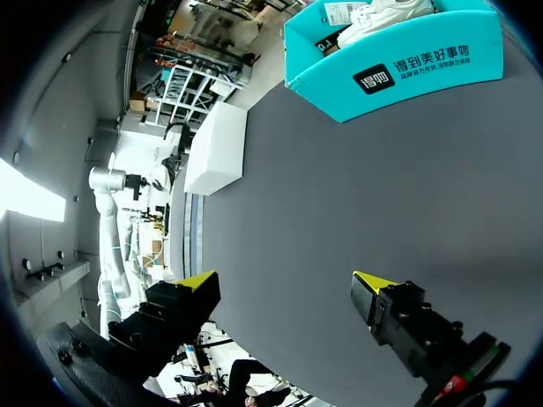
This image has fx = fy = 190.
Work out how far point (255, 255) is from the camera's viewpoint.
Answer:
21.5 inches.
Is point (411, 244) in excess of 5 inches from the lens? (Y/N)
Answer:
Y.
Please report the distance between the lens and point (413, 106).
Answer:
8.6 inches.
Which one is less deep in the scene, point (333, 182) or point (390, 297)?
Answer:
Point (390, 297).
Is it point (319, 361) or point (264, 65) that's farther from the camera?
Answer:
Point (264, 65).
